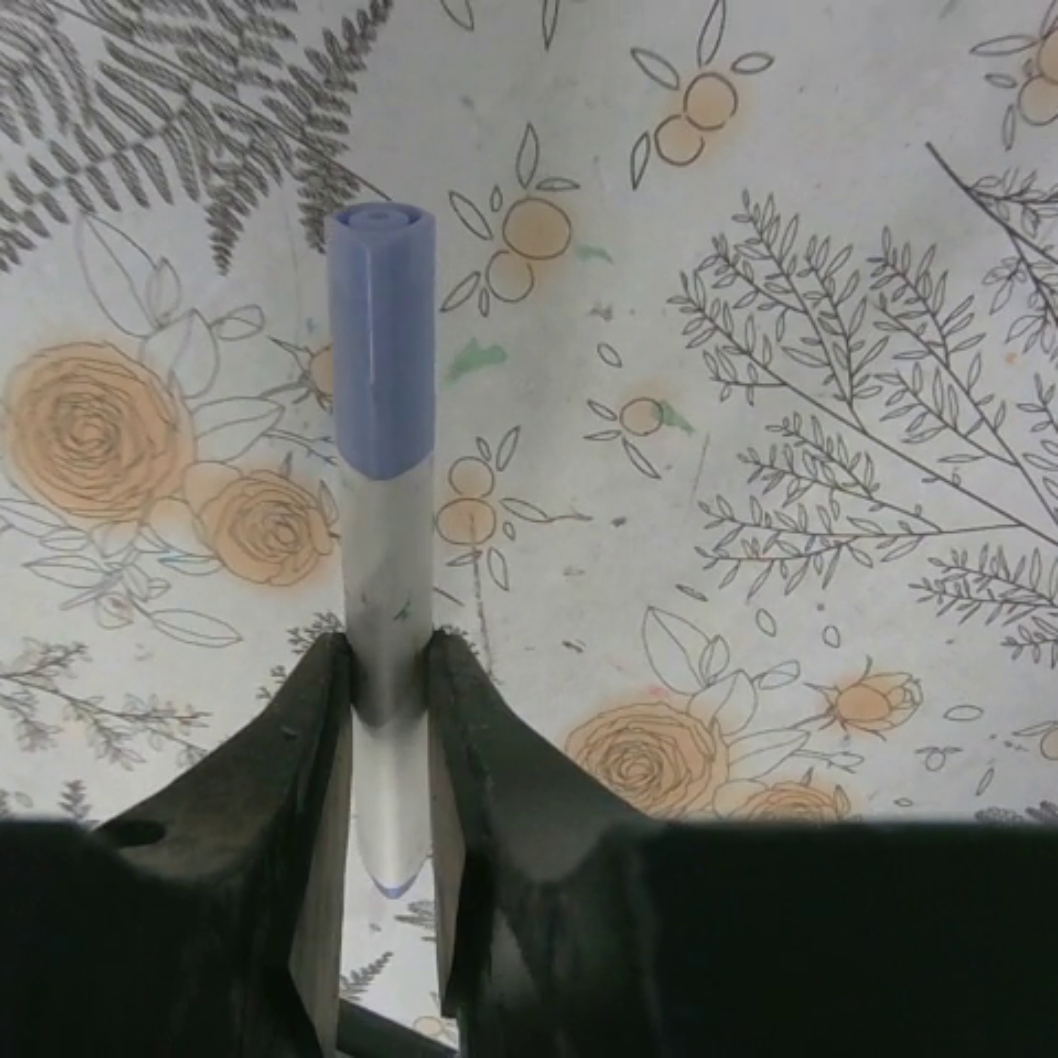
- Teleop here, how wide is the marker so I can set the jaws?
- 1.2 cm
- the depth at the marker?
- 10.2 cm
